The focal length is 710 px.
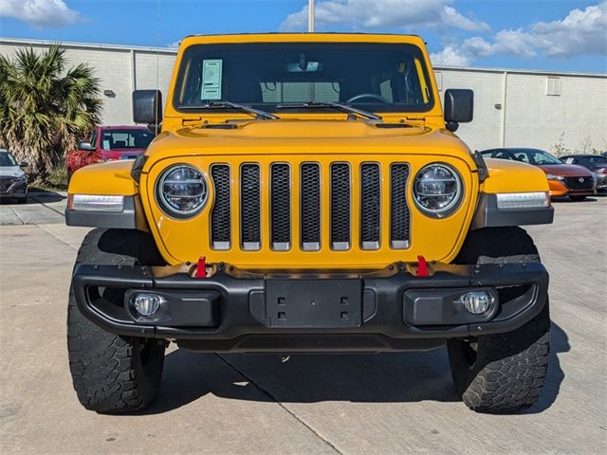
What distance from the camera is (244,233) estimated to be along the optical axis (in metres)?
3.38

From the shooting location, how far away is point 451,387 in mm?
4340

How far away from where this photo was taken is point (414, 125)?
14.2 ft

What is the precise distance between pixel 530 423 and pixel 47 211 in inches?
550

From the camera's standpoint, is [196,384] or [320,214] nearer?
[320,214]

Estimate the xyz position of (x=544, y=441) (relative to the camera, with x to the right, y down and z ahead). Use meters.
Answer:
(1.19, 1.05, 3.51)

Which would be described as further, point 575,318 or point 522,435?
point 575,318

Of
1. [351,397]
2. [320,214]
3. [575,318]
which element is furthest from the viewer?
[575,318]

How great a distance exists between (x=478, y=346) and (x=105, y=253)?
1.95m

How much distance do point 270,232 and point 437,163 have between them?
2.79 ft

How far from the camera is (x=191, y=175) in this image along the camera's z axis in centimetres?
336

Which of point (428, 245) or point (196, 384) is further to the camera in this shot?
point (196, 384)

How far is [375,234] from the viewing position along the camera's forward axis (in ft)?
11.1

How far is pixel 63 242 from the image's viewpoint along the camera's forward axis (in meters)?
11.1

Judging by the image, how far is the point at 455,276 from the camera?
3133mm

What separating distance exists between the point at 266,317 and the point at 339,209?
629 mm

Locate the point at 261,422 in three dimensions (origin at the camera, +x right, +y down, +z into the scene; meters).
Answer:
(-0.22, 1.03, 3.76)

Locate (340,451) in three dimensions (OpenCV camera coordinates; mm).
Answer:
(173, 1064, 3383)

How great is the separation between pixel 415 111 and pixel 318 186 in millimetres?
1515

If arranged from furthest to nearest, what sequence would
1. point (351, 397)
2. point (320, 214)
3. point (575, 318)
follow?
point (575, 318), point (351, 397), point (320, 214)

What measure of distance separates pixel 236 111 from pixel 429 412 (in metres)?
2.14

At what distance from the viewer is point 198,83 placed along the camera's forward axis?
4.67 meters

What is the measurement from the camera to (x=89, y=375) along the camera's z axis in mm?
3572
